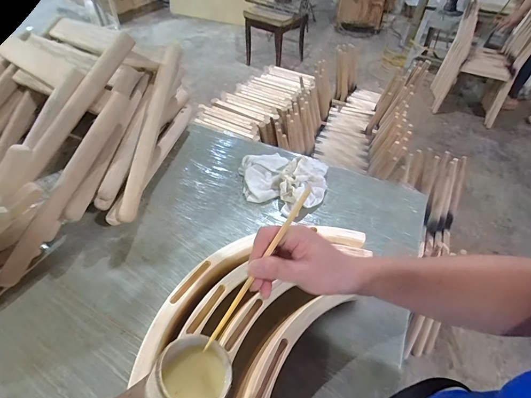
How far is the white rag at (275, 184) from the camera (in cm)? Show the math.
Edges: (238, 171), (327, 171)
Physical size ~ 22.4 cm
Size in the image = 327 - 238 = 89 px
Focal length ~ 300 px
Depth = focal length * physical size / size in the image = 300 * 22.4 / 89 = 75.5 cm
